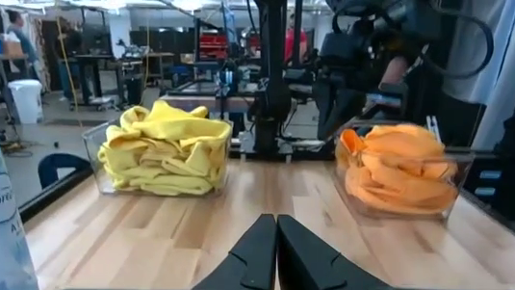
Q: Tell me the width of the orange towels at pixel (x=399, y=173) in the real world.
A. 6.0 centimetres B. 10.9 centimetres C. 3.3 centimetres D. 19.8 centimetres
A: D.
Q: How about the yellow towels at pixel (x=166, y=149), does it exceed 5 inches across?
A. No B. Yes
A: B.
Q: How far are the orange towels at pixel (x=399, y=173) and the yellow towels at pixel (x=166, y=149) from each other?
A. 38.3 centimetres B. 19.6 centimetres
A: A.
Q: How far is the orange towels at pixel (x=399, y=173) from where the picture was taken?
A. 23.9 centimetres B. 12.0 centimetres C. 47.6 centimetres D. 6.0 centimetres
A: C.
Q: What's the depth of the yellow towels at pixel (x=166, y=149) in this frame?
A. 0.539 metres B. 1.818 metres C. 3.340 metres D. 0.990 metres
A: A.
